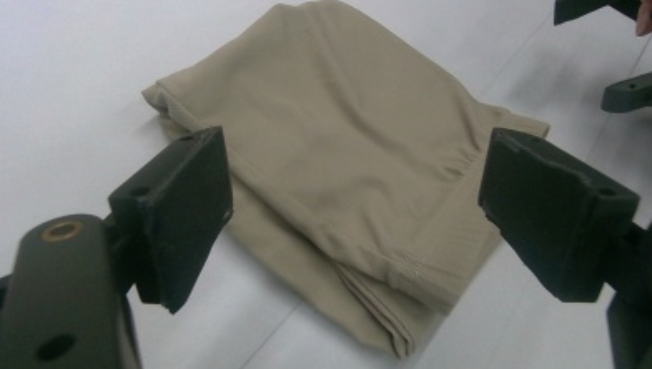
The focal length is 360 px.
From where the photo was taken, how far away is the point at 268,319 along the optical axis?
0.169 m

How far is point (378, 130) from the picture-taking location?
0.211 m

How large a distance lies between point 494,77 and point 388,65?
0.107m

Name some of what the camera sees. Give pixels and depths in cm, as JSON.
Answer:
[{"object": "garment", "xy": [353, 167], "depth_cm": 19.0}]

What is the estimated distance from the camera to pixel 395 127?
0.217 metres

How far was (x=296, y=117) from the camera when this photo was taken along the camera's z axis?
0.199 meters

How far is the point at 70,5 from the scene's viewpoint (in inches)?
9.24

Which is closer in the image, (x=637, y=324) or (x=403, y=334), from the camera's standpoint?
(x=637, y=324)

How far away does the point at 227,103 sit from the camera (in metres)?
0.188

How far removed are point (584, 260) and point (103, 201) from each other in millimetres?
195

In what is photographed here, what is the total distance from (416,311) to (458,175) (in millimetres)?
82

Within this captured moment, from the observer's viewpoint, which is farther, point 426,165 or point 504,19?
point 504,19

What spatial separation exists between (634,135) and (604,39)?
12.3cm

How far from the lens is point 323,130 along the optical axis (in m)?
0.200

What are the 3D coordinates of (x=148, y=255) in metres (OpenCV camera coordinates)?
(-0.036, 0.015, 0.074)

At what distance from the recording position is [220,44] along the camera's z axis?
9.69 inches

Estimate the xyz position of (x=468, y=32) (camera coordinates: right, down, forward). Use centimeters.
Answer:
(12.4, -13.2, 31.0)

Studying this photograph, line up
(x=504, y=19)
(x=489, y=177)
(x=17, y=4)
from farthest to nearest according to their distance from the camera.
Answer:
(x=504, y=19) → (x=17, y=4) → (x=489, y=177)
